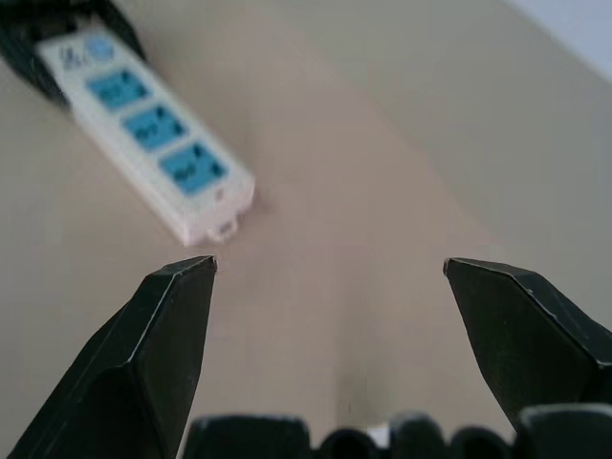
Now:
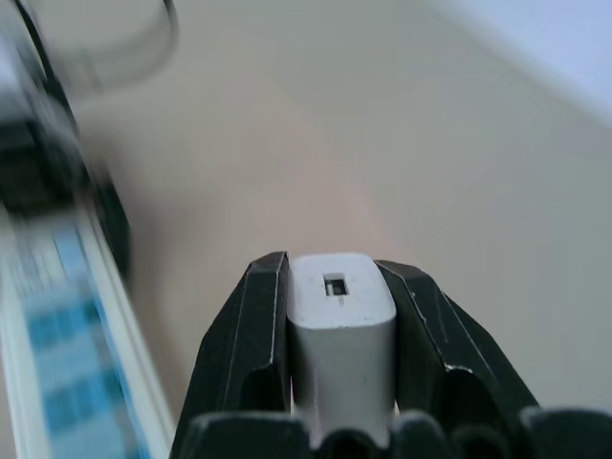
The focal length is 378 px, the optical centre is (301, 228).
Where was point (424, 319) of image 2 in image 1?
on the gripper
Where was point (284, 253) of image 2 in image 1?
on the gripper
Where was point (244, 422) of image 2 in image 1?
on the gripper
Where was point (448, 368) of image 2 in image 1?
on the gripper
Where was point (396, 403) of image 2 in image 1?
on the gripper
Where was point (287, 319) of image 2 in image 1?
on the gripper
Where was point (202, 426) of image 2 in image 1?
on the gripper
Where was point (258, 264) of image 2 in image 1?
on the gripper
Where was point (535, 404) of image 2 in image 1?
on the gripper
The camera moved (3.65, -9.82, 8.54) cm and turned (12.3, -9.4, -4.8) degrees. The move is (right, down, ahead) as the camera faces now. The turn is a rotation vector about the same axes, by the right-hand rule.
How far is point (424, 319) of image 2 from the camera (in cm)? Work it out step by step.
Same point in image 1: it moves with the camera, so can't triangulate
Depth: about 6.7 cm
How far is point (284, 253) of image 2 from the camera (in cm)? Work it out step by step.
Same point in image 1: it moves with the camera, so can't triangulate
Depth: about 9.2 cm
